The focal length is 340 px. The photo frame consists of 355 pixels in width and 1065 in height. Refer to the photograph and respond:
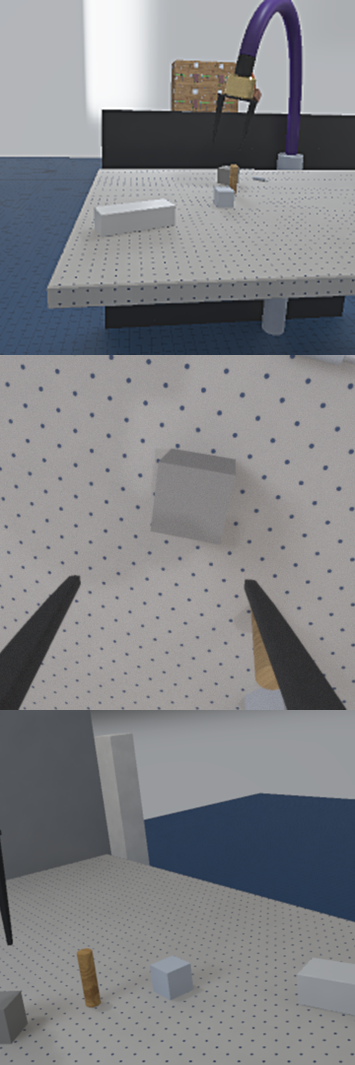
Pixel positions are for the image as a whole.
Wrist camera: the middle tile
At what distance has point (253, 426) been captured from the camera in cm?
20.4

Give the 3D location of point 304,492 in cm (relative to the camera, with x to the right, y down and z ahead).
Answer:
(8.0, -2.5, 21.5)

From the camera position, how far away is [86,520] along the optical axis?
0.813ft

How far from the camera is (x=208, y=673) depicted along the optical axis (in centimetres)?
28.8

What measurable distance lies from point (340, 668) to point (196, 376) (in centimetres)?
23.8

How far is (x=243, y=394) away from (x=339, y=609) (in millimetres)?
163

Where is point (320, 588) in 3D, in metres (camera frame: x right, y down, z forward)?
(0.100, 0.039, 0.240)

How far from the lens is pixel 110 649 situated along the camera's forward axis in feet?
0.969

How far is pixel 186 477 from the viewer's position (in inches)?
7.12

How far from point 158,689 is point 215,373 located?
0.261 meters

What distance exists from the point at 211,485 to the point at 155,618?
0.138 m

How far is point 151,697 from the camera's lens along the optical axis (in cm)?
31.1

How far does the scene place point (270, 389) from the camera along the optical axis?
19.5 cm

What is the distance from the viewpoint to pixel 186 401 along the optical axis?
20.4cm
